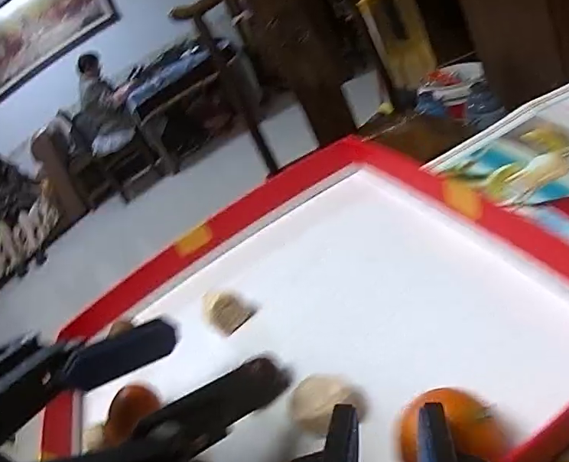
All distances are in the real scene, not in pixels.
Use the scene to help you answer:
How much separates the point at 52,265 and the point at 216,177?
164.8 cm

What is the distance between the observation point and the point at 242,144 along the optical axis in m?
3.482

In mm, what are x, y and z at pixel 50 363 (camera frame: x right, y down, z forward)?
(-99, 49, 172)

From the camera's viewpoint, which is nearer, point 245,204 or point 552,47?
point 245,204

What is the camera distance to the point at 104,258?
3.000 m

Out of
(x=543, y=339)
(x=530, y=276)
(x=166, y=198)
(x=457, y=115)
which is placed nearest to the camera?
(x=543, y=339)

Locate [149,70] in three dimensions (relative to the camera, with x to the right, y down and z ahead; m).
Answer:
(-1.207, -1.394, 3.820)

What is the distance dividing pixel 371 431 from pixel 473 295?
0.079m

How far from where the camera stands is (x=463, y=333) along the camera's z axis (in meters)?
0.184

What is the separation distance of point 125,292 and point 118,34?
16.287 feet

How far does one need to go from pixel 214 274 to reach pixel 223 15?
4.863m

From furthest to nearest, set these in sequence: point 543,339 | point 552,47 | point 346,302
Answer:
point 552,47
point 346,302
point 543,339

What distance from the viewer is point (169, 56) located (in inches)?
156.85

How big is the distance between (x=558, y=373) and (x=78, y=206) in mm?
4477

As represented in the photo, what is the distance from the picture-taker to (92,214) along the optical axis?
408.4cm

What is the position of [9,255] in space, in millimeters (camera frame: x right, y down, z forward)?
(-2620, 117, 3904)

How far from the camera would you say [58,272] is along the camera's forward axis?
3.311m

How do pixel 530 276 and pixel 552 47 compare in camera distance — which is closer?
pixel 530 276

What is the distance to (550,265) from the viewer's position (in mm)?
179

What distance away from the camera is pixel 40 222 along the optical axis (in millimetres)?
3975

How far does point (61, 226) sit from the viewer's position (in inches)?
162.20

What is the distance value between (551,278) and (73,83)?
5.125 m

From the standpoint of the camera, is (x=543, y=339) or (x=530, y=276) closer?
(x=543, y=339)
